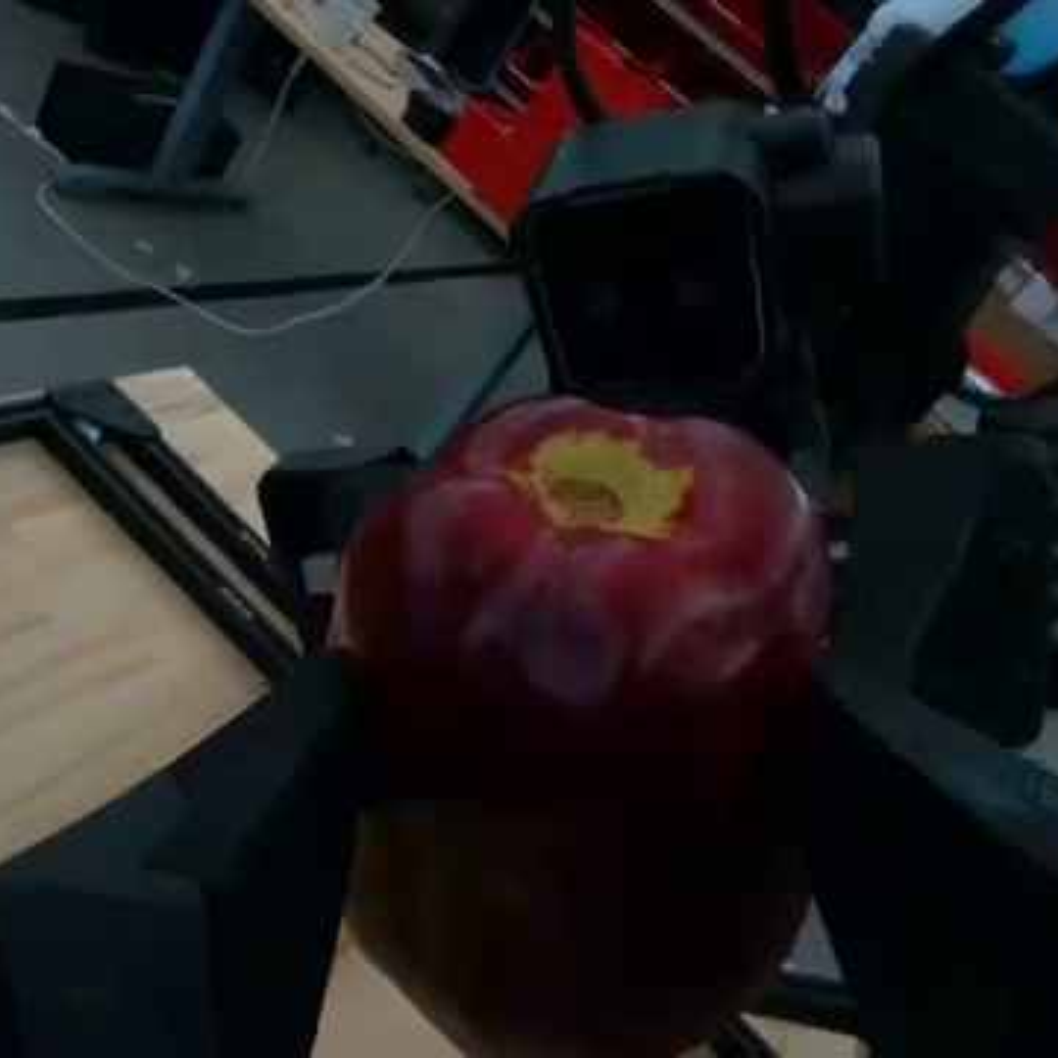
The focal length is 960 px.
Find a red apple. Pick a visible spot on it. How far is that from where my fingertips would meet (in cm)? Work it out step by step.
Where the fingertips would meet: pixel (576, 704), depth ≈ 11.0 cm
Red apple: pixel (583, 603), depth ≈ 8.8 cm
Ahead = object depth - fingertip depth = 8.8 - 11.0 = -2.2 cm
Right of the fingertips ≈ -0.1 cm
Down from the fingertips ≈ -1.3 cm
Total distance = √(ahead² + right² + down²) = √((-2.2)² + (-0.1)² + (-1.3)²) = 2.6 cm
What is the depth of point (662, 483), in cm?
9.9
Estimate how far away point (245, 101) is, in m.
3.23
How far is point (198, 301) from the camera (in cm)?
263.5
